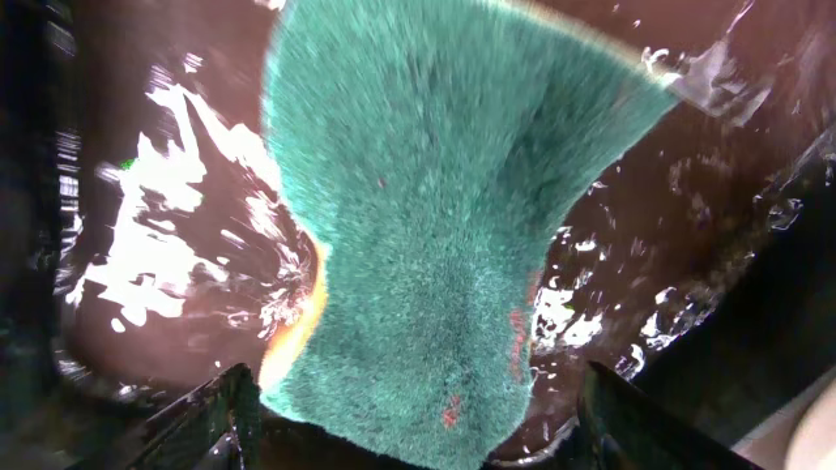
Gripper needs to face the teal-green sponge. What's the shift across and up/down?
right by 1 centimeter, then up by 6 centimeters
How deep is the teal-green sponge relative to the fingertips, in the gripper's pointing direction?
3 centimeters
